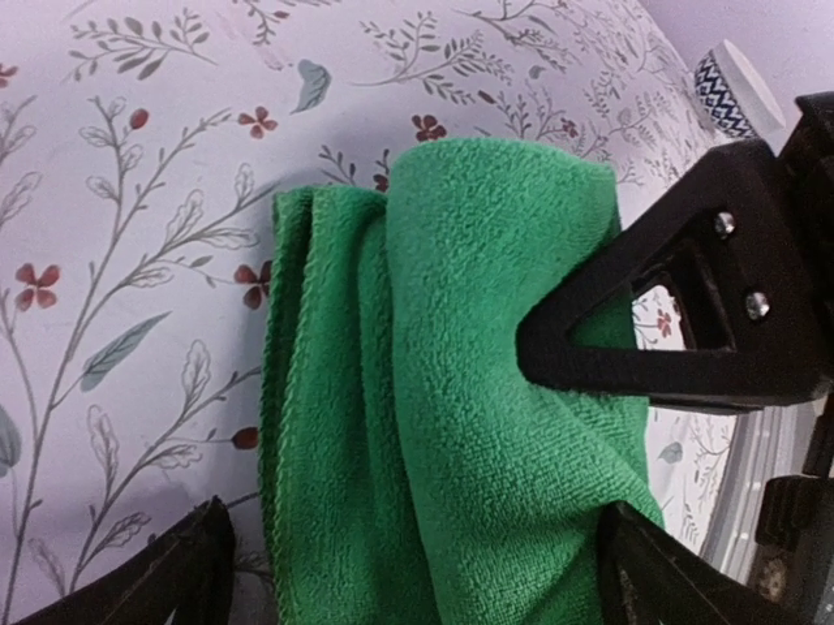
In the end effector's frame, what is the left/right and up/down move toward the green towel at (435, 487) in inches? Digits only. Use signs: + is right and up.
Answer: [+0.2, +0.6]
